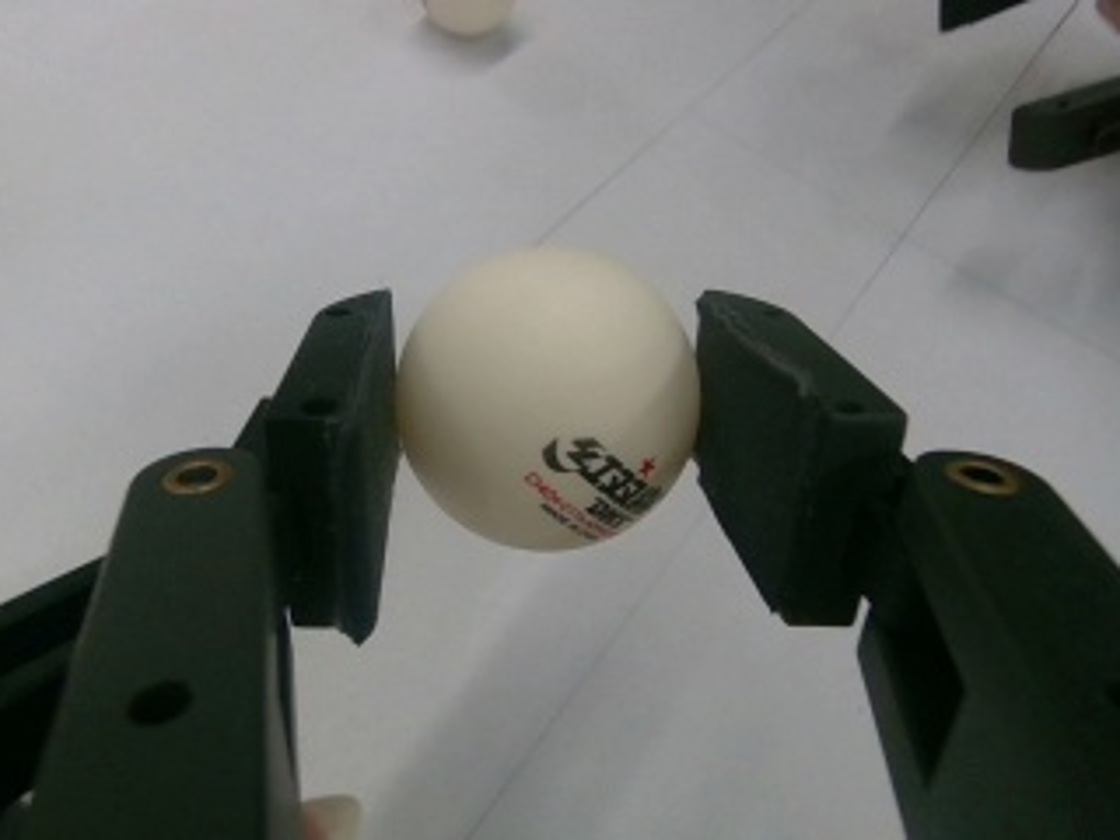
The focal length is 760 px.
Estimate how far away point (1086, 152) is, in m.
0.23
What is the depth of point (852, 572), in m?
0.09
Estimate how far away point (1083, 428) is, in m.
0.23
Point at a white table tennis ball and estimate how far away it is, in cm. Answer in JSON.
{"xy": [547, 397], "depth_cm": 8.9}
